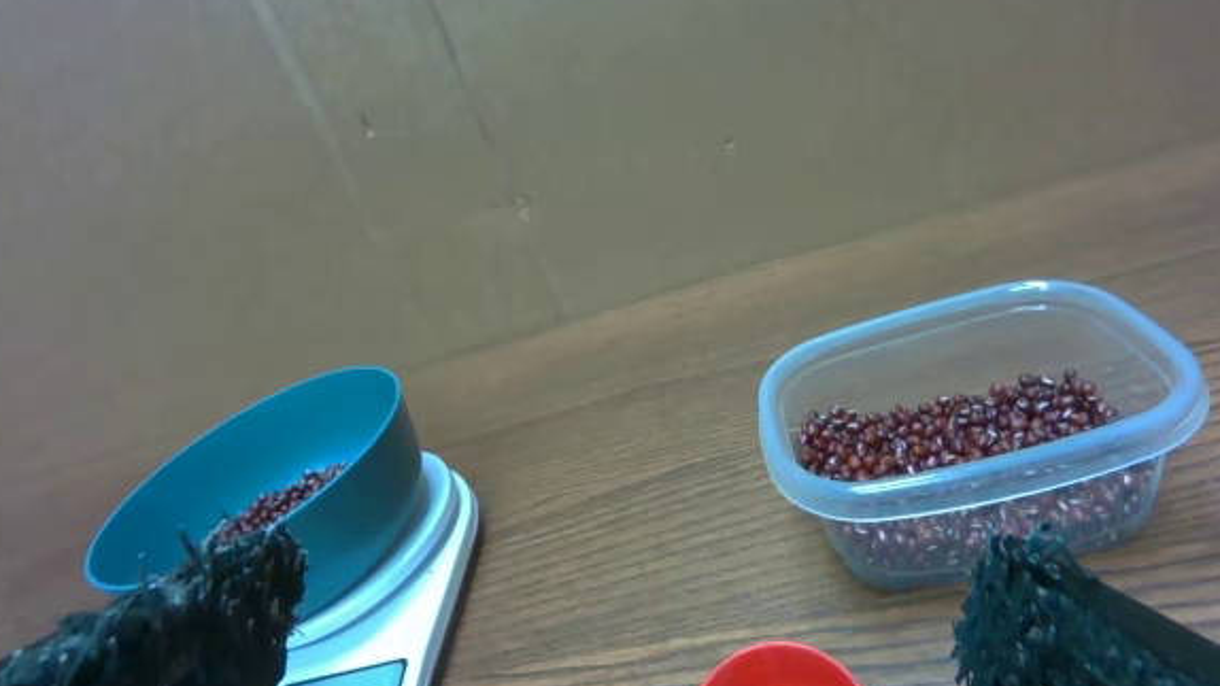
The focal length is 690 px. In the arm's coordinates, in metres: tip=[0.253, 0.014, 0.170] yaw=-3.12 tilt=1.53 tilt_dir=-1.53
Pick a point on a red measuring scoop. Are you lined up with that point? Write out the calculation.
Red measuring scoop: pixel (772, 670)
Going straight down, the gripper lands: below the image
Error right in the image ≈ -0.005 m
Error up in the image ≈ 0.093 m
Image right, in the arm's axes = (cos(yaw), sin(yaw)) = (cos(-3.12), sin(-3.12)) = (-1.000, -0.022)
Image up, in the arm's axes = (-sin(yaw), cos(yaw)) = (0.022, -1.000)
Move = error right × image right + error up × image up = -0.005 × (-1.000, -0.022) + 0.093 × (0.022, -1.000) = (0.007, -0.093) m
Goal = tip + move = (0.253, 0.014) + (0.007, -0.093) = (0.260, -0.079) m
Distance to move = √(0.007² + (-0.093)²) = 0.093 m
Lined up (within 0.02 m)? 0.093 ≥ 0.02, so no
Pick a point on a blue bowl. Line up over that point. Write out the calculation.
Blue bowl: pixel (334, 421)
Going straight down, the gripper lands: below the image
Error right in the image ≈ -0.251 m
Error up in the image ≈ 0.294 m
Image right, in the arm's axes = (cos(yaw), sin(yaw)) = (cos(-3.12), sin(-3.12)) = (-1.000, -0.022)
Image up, in the arm's axes = (-sin(yaw), cos(yaw)) = (0.022, -1.000)
Move = error right × image right + error up × image up = -0.251 × (-1.000, -0.022) + 0.294 × (0.022, -1.000) = (0.257, -0.288) m
Goal = tip + move = (0.253, 0.014) + (0.257, -0.288) = (0.510, -0.274) m
Distance to move = √(0.257² + (-0.288)²) = 0.386 m
Lined up to begin with (within 0.02 m)? 0.386 ≥ 0.02, so no
